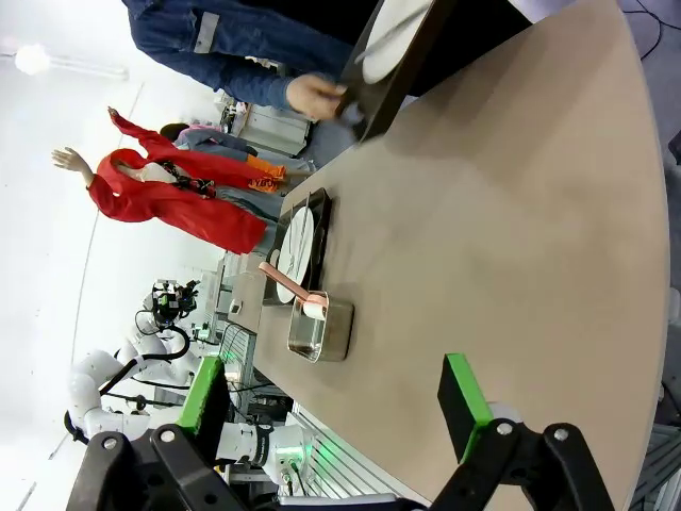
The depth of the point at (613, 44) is 0.9 feet.
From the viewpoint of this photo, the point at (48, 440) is 10.8 feet away.
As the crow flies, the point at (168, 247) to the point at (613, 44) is 16.1 feet.
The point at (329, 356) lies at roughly 2.1 feet from the camera.
